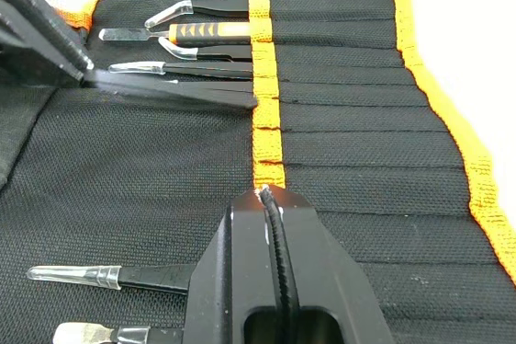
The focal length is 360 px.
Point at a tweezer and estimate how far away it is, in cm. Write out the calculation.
Location: (234, 6)
Edges: (153, 15), (247, 4)
Size in pixels = √((247 − 153)² + (15 − 4)²) = 95 px
Real size ≈ 4.8 cm
Distance = focal length × real size ÷ size in pixels = 360 × 4.8 ÷ 95 = 18.2 cm
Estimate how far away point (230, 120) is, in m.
0.14
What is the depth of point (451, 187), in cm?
11.3
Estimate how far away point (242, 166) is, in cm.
12.6
